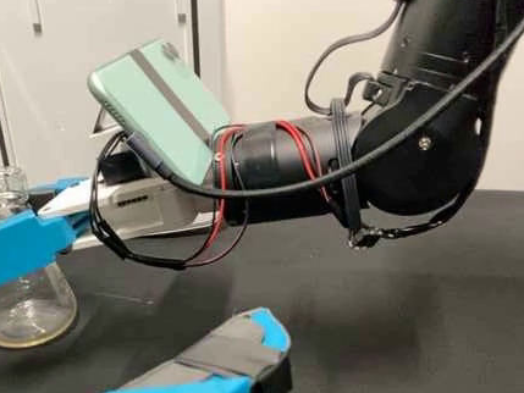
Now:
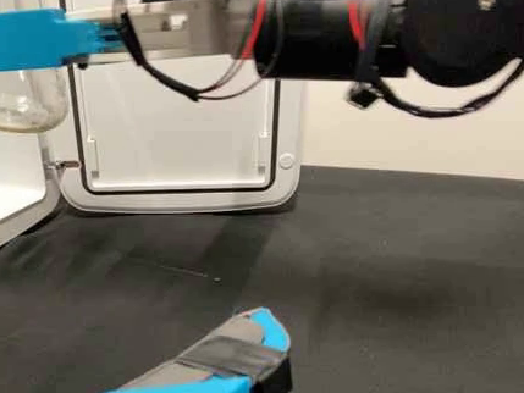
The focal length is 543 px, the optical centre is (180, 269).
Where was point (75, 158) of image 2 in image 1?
hidden
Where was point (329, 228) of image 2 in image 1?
[261, 240]
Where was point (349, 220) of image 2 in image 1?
[280, 230]
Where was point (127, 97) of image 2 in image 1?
[55, 125]
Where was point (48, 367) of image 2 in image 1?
out of view
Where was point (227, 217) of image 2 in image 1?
[164, 236]
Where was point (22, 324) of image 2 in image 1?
out of view
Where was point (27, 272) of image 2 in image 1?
out of view
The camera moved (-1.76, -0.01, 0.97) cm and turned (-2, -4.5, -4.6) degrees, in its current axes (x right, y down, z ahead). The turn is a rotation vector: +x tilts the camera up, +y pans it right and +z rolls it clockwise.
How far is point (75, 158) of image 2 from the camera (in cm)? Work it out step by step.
Same point in image 1: hidden, so can't triangulate
Depth by eye ≈ 58.5 cm
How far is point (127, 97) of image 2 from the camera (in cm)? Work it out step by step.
Same point in image 1: (55, 125)
Lens distortion: small
Without the rotation = (55, 125) rotated by (2, 4.5, 4.6) degrees = (111, 99)
Shift in x = 111 - 127 = -16 px
Pixels from centre = 111 - 180 = -69 px
Depth = (focal length * move right - pixels from centre * move ahead) / shift = (543 * (-1.76) - (-69) * 0.97) / (-16) = (-955.68 - (-66.93)) / (-16) = -888.75 / (-16) = 55.5 cm
